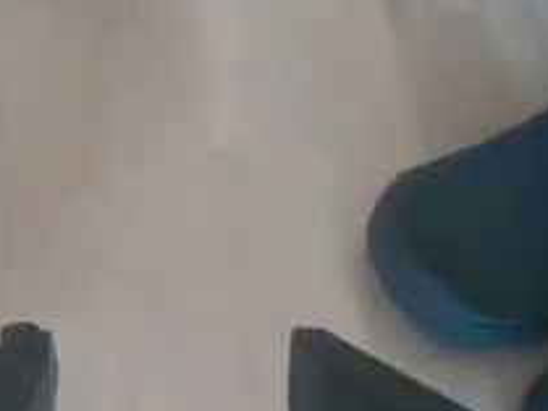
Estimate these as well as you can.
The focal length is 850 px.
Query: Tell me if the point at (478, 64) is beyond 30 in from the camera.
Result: no
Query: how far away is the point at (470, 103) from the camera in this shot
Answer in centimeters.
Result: 40.9 cm
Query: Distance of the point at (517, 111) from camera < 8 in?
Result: no
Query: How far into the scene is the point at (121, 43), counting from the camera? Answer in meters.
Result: 0.388 m
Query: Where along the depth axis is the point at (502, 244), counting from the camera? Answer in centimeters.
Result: 34.1 cm
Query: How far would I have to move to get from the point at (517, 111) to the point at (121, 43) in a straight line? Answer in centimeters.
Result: 18.1 cm
